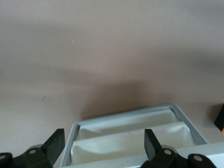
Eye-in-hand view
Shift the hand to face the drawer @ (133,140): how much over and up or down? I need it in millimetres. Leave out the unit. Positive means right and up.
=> [+54, -69]
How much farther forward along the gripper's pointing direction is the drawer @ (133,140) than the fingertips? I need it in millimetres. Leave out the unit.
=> 126
